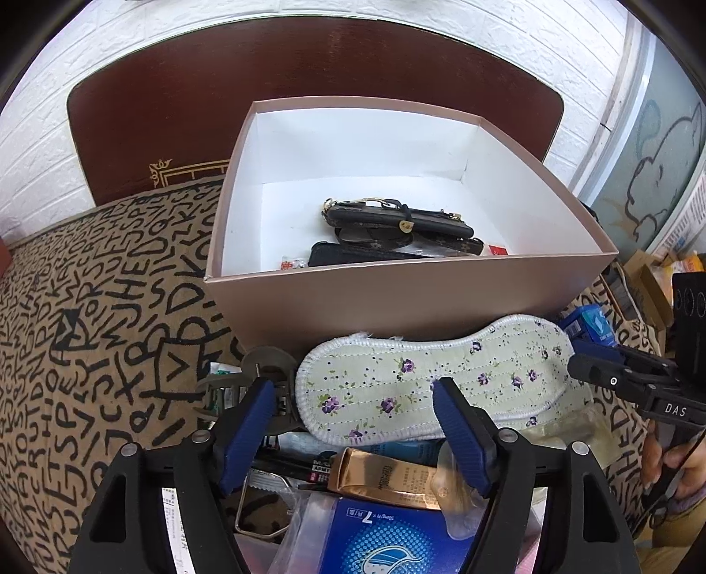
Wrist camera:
What's the depth of the pink box at pixel (410, 304) in this frame? Give it in m. Digits only.

0.134

For this image, is the camera closer to point (302, 401) or not, when compared with point (265, 176)? Return a boolean.

True

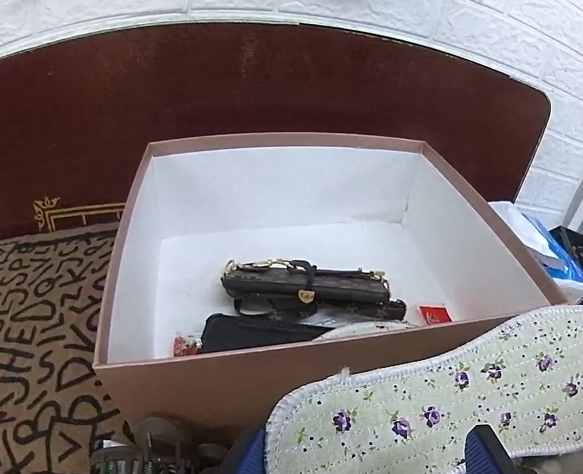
What's the depth of the floral insole at pixel (460, 394) in this frame? Give it in m. Digits only.

0.145

For this image, is the camera closer to point (238, 246) or not, when compared with the pinkish cardboard box at pixel (219, 388)? Return a boolean.

False

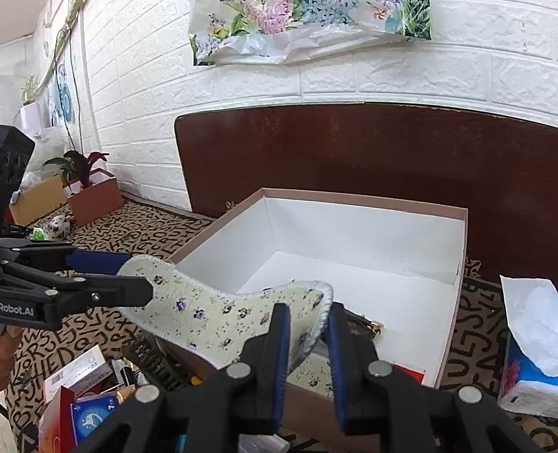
What's the depth of the box at pixel (366, 254) in this frame? Give it in m. Digits only.

0.414

For this image, is the camera closer to point (250, 276) or not, when compared with the tissue pack at pixel (551, 351)? Return a boolean.

False

